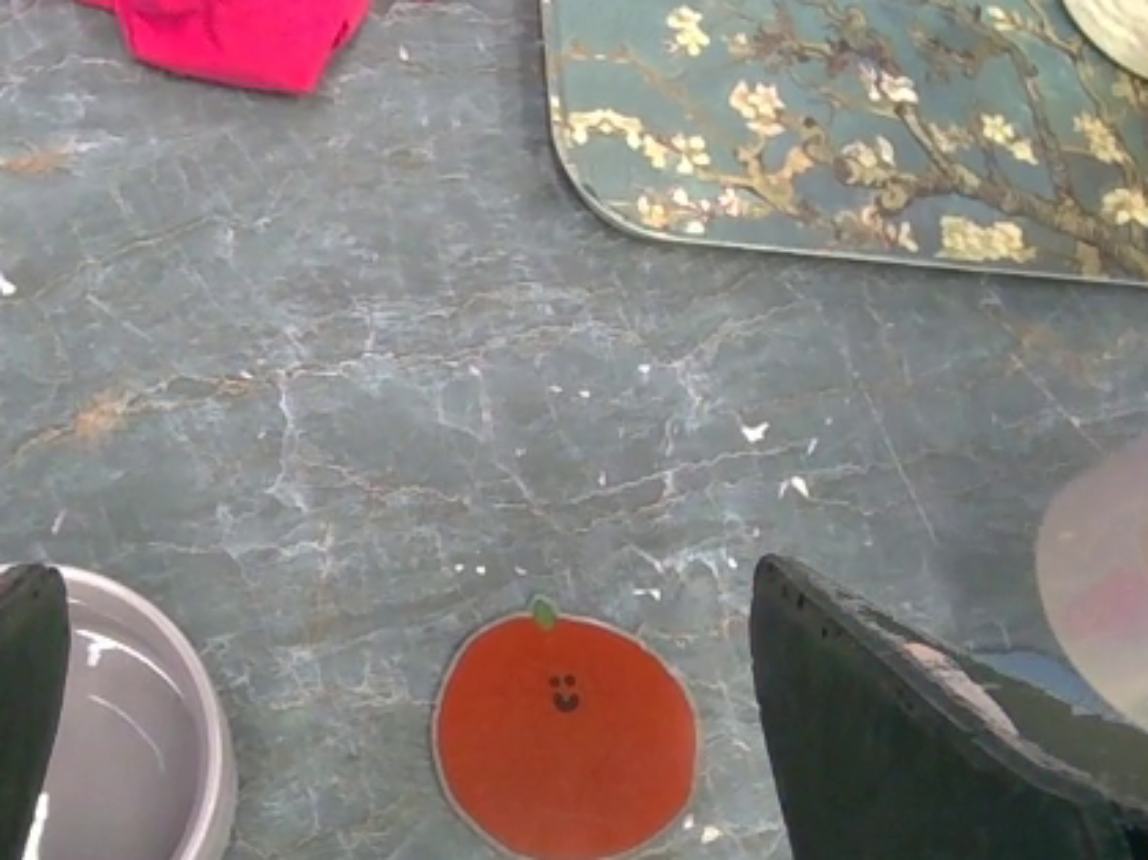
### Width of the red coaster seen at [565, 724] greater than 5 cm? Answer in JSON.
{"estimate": true}

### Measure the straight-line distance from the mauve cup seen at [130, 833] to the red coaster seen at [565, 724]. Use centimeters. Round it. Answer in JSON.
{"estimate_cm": 14}

